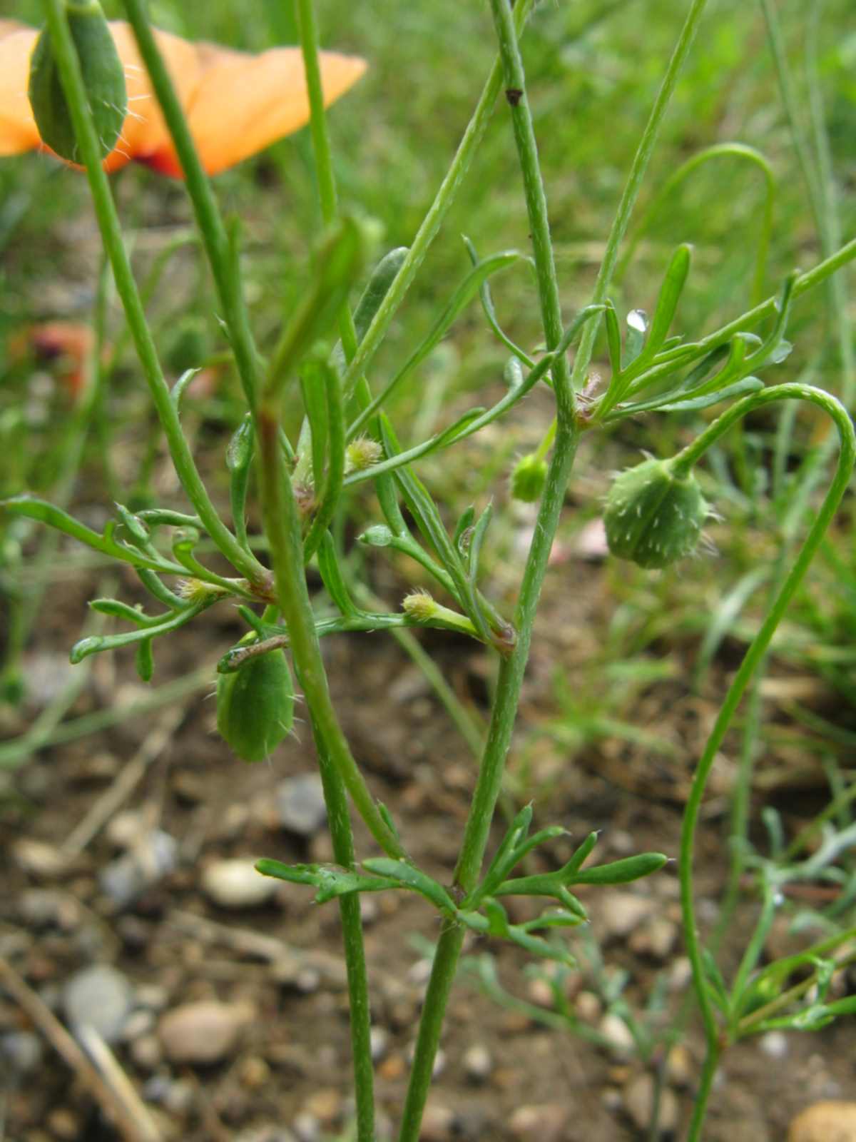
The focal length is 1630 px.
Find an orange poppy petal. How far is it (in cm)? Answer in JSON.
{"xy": [251, 102], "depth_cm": 24.0}
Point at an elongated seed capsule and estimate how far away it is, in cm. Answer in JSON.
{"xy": [256, 706], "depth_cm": 18.7}
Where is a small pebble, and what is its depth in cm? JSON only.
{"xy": [203, 1031], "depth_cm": 29.9}
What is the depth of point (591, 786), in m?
0.346
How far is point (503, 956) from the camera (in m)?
0.313
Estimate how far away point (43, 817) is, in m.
0.341
